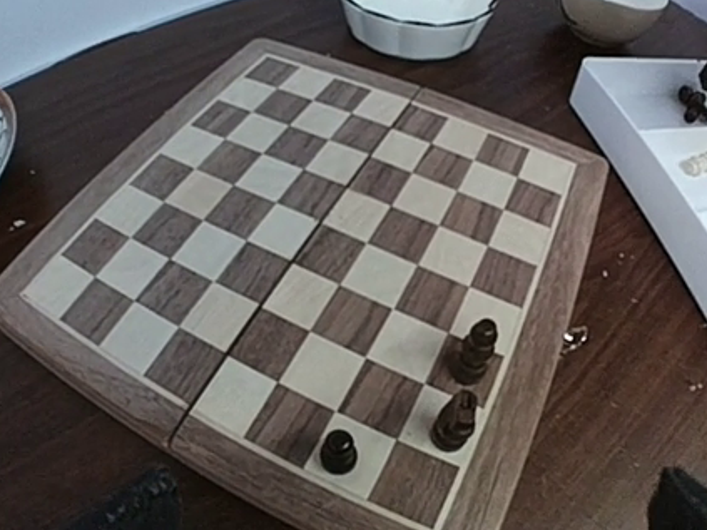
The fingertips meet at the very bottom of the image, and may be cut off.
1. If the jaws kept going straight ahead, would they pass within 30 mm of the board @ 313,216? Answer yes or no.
No
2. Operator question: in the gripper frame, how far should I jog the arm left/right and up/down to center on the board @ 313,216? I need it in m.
0.058 m to the left, then 0.041 m down
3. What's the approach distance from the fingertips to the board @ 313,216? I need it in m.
Approx. 0.217 m
